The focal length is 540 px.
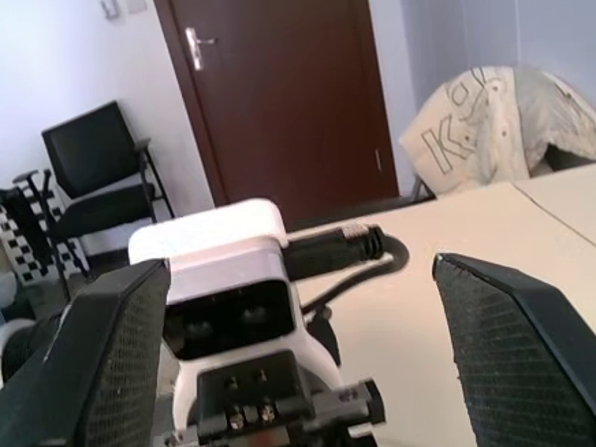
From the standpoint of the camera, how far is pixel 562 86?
1210 millimetres

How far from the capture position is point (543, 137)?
1.161 m

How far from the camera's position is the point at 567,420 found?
0.211ft

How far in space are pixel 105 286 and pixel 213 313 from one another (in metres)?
0.079

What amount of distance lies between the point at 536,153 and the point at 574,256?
71.4 centimetres

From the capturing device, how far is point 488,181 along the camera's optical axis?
4.240 ft

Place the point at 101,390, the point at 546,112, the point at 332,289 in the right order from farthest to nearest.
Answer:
the point at 546,112 > the point at 332,289 > the point at 101,390

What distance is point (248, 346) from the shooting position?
18.1 centimetres

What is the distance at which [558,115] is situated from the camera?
3.825 ft

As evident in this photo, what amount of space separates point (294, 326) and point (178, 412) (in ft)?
0.185

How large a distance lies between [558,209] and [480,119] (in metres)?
0.827

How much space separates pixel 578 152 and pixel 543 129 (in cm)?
8.7

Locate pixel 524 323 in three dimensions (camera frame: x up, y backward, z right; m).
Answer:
(-0.013, -0.073, 0.030)

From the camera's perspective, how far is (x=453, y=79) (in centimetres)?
147.7

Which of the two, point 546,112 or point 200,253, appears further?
point 546,112

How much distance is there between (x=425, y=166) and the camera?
1.523m

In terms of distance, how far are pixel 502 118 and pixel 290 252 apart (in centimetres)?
122.0

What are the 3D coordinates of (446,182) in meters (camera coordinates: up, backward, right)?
(0.109, -1.474, 0.395)

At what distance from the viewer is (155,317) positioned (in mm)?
93

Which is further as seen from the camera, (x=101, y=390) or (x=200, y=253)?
(x=200, y=253)

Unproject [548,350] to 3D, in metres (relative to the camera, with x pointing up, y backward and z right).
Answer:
(-0.016, -0.068, 0.031)

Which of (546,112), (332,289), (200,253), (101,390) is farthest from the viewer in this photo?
(546,112)

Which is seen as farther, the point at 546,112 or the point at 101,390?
the point at 546,112
